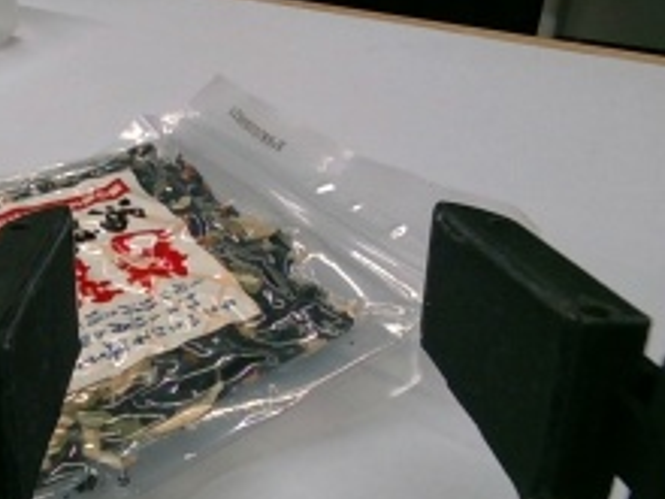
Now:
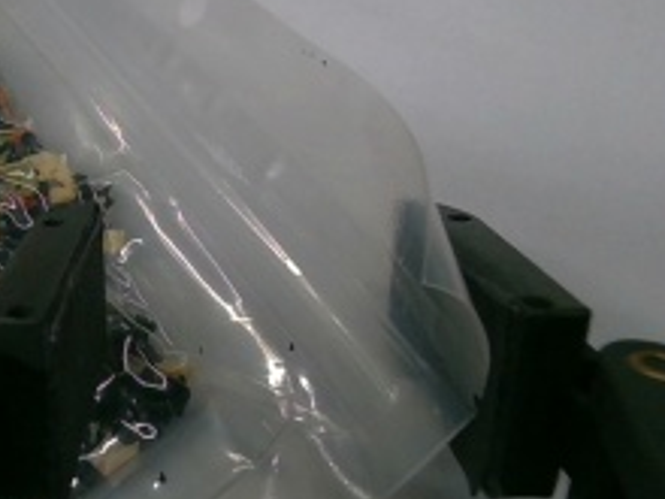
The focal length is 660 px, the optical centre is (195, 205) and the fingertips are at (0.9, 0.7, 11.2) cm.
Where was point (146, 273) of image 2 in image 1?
[319, 271]
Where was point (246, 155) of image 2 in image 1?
[377, 227]
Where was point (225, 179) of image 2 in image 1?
[363, 237]
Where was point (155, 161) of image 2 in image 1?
[319, 227]
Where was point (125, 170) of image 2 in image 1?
[300, 228]
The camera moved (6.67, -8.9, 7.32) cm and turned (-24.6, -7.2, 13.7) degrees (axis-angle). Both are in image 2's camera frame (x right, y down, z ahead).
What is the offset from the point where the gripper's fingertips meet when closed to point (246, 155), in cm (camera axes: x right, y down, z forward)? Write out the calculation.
Match in image 1: (377, 227)
Lens distortion: small
Corrected for the turn = (377, 227) rotated by (24.6, 7.2, -13.7) degrees = (457, -139)
Disparity in y = -139 − 155 = -294 px
Pixels from centre = -139 − 205 = -344 px
Depth = (focal length × move down − pixels from centre × move ahead) ÷ disparity = (660 × (-8.9) − (-344) × 7.32) ÷ (-294) = (-5874 − (-2518.08)) ÷ (-294) = -3355.92 ÷ (-294) = 11.4 cm
Right of the camera = (x − centre x) × depth ÷ focal length = (246 − 195) × 11.4 ÷ 660 = 0.9 cm
Down from the camera = (y − centre y) × depth ÷ focal length = (155 − 205) × 11.4 ÷ 660 = -0.9 cm
Offset = (right, down, depth) − fingertips = (0.9, -0.9, 11.4) − (0.9, 0.7, 11.2) = (0.0, -1.6, 0.2) cm
Between the fingers? maybe
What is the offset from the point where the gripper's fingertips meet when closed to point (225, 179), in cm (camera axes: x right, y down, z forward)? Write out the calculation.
Match in image 1: (363, 237)
Lens distortion: small
Corrected for the turn = (363, 237) rotated by (24.6, 7.2, -13.7) degrees = (442, -122)
Disparity in y = -122 − 179 = -301 px
Pixels from centre = -122 − 205 = -327 px
Depth = (focal length × move down − pixels from centre × move ahead) ÷ disparity = (660 × (-8.9) − (-327) × 7.32) ÷ (-301) = (-5874 − (-2393.64)) ÷ (-301) = -3480.36 ÷ (-301) = 11.6 cm
Right of the camera = (x − centre x) × depth ÷ focal length = (225 − 195) × 11.6 ÷ 660 = 0.5 cm
Down from the camera = (y − centre y) × depth ÷ focal length = (179 − 205) × 11.6 ÷ 660 = -0.5 cm
Offset = (right, down, depth) − fingertips = (0.5, -0.5, 11.6) − (0.9, 0.7, 11.2) = (-0.4, -1.2, 0.4) cm
Between the fingers? maybe
